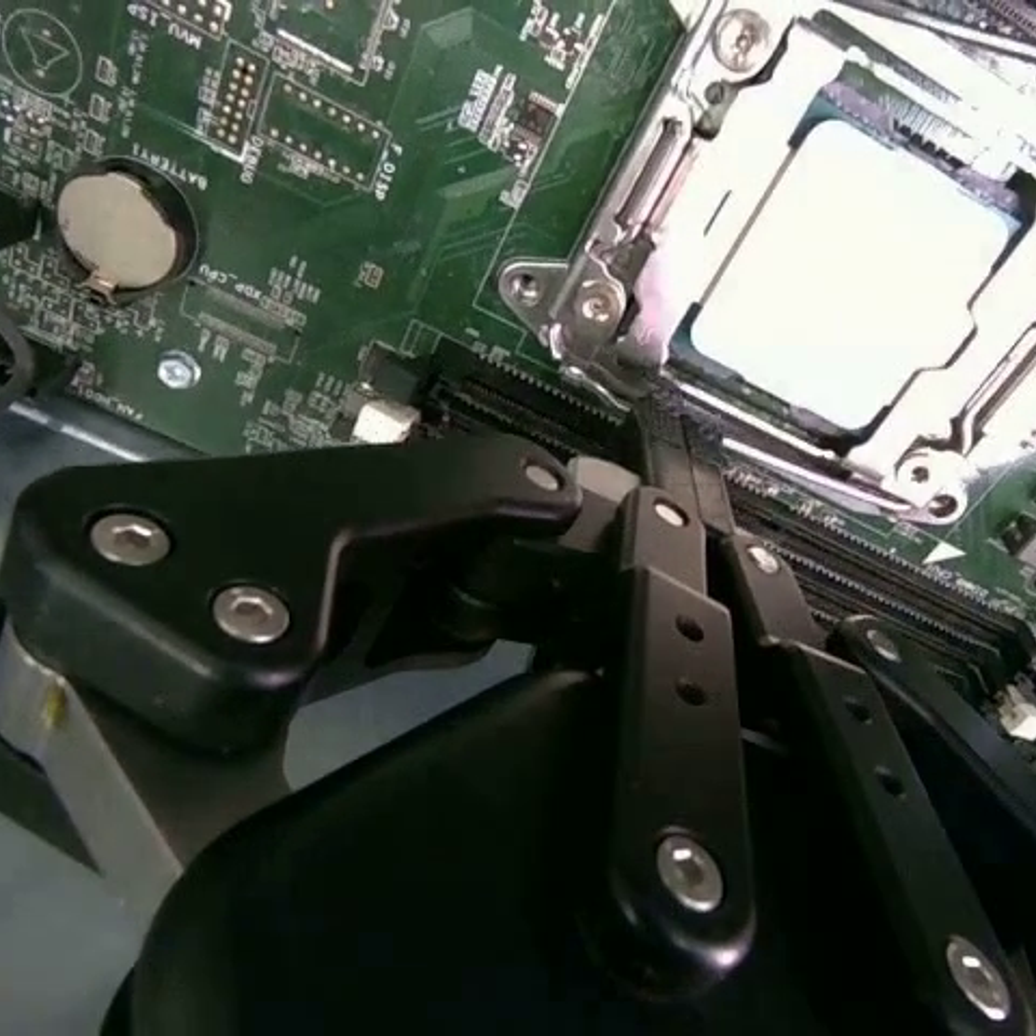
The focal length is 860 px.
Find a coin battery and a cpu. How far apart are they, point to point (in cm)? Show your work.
Coin battery: at (124, 229), depth: about 14.4 cm
Cpu: at (857, 270), depth: about 14.1 cm
Gap across the image: about 12.4 cm
Depth gap = 14.4 - 14.1 = 0.3 cm
Straight-line distance = sqrt(gap across the image^2 + depth gap^2) = sqrt(12.4^2 + 0.3^2) = 12.4 cm
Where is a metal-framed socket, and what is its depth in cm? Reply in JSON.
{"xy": [622, 262], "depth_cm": 14.6}
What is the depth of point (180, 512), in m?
0.078
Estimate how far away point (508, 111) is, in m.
0.138
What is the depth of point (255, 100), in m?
0.138
